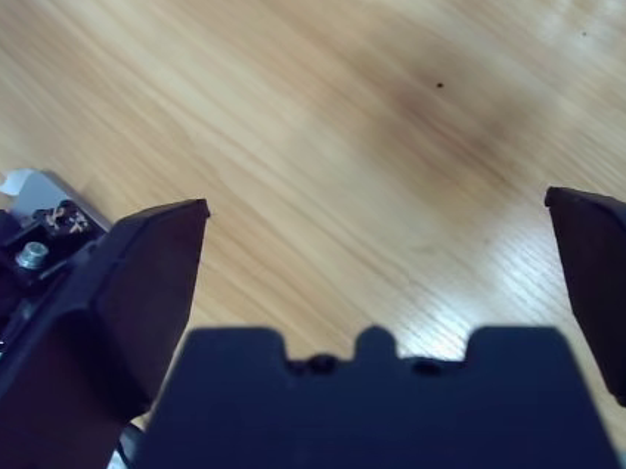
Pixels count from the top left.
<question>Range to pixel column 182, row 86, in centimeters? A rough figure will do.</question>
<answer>Approximately 28 cm</answer>
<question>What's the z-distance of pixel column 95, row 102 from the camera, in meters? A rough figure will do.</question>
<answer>Approximately 0.30 m</answer>
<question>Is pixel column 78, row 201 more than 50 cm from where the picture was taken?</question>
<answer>Nope</answer>
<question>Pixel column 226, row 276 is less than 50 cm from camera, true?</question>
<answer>Yep</answer>
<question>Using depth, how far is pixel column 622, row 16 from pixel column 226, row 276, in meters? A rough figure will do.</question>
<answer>Approximately 0.26 m</answer>
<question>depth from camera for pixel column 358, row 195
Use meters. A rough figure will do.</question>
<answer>Approximately 0.25 m</answer>
